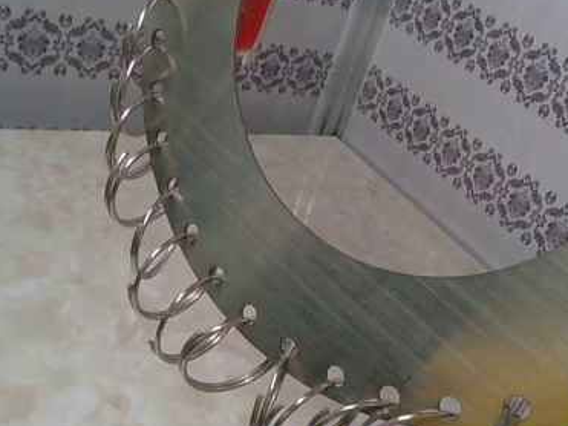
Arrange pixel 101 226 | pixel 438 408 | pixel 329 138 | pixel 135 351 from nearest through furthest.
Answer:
1. pixel 438 408
2. pixel 135 351
3. pixel 101 226
4. pixel 329 138

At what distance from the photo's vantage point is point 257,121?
0.865m

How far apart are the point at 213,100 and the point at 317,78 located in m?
0.785

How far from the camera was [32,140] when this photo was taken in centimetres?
63.5

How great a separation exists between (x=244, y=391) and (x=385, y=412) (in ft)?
1.092

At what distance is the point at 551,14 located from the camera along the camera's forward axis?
641 mm

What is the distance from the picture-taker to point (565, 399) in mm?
88

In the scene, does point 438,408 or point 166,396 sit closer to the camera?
point 438,408

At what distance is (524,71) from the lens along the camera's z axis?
2.204 feet

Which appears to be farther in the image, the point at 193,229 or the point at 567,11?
the point at 567,11

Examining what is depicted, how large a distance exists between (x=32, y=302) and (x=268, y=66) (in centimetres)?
49.8

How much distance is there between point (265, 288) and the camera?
0.123m

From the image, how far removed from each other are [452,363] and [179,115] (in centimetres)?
7.7

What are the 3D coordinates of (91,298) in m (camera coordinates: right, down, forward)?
(-0.144, 0.064, 0.465)

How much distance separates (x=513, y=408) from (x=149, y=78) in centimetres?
10.1

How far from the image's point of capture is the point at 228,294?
12.8 centimetres

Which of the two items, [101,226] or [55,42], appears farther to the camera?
[55,42]

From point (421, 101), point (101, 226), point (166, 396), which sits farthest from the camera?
point (421, 101)

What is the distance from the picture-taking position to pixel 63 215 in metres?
0.543

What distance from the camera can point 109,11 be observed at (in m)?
0.690

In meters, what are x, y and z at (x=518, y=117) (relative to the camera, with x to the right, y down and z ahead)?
(0.272, -0.111, 0.681)

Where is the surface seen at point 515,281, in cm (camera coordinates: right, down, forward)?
(3.7, 1.1, 9.3)
